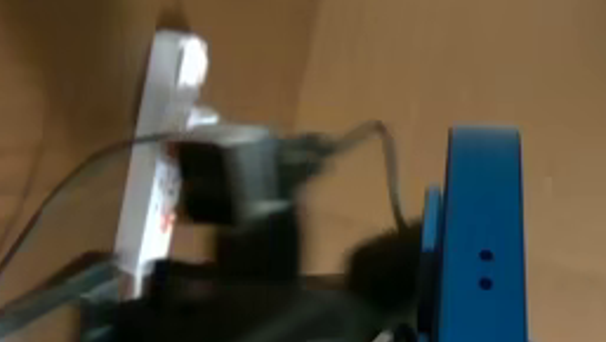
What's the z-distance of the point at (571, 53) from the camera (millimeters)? About 948mm.
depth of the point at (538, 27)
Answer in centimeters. About 96.2cm.
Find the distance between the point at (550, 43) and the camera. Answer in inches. About 37.7in.
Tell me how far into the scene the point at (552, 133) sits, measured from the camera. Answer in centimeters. About 96.0cm.
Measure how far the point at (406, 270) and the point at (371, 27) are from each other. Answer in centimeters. About 69.9cm.
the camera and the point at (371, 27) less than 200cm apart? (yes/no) Yes.
